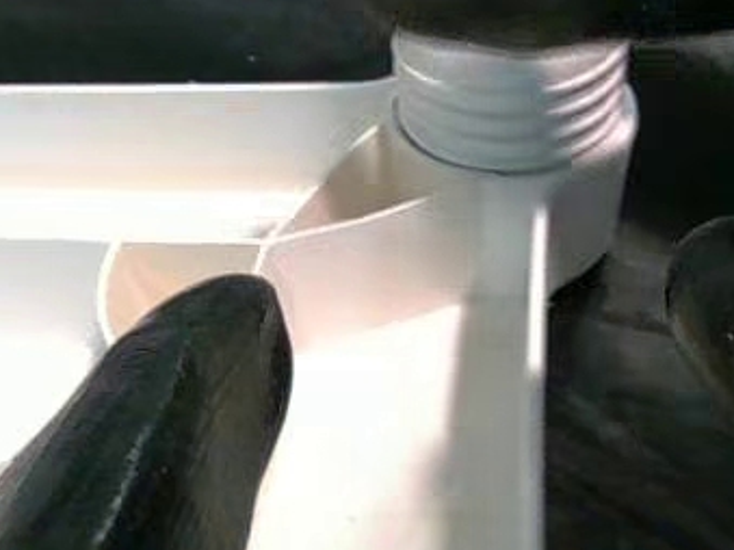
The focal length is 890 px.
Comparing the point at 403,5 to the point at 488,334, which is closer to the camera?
the point at 403,5

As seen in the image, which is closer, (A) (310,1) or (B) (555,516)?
(B) (555,516)

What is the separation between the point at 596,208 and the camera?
0.178 meters

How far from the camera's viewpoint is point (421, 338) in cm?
17.3

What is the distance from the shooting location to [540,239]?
0.545ft

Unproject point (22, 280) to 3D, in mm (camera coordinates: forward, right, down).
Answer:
(173, -66, 1)

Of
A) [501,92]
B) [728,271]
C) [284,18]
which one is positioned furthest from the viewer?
[284,18]

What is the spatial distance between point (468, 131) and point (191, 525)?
113mm

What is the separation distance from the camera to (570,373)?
169 mm

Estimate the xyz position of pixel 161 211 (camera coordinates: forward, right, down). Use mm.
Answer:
(197, -45, -14)

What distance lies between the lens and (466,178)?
17.3 centimetres

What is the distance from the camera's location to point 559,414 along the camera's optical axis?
16.2 cm

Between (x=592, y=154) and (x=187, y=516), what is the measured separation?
0.403 feet

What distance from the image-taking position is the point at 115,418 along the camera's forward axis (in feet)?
0.230

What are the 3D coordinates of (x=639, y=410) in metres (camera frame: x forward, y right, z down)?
(0.161, 0.050, 0.025)

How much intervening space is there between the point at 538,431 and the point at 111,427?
0.306 feet

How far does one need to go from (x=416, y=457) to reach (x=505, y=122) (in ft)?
0.209

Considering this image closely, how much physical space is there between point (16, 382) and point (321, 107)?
0.264 feet

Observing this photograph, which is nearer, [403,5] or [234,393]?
[234,393]

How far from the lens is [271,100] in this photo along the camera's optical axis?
0.188m

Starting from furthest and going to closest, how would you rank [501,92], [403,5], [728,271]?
[501,92] > [403,5] > [728,271]

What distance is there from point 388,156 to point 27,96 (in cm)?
8.2

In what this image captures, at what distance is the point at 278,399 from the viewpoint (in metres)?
0.101
